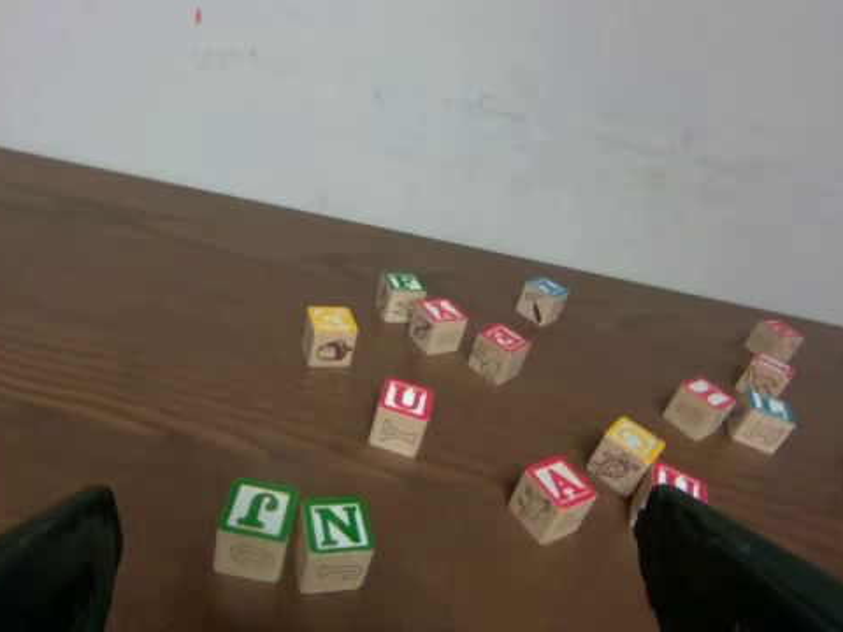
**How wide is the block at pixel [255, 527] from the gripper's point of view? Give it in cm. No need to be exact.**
3

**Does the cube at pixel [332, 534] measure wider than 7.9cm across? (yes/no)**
No.

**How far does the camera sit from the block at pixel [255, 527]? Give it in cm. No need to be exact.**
24

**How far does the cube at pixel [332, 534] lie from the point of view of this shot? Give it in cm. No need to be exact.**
25

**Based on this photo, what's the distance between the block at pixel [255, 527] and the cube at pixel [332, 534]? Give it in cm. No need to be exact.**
3

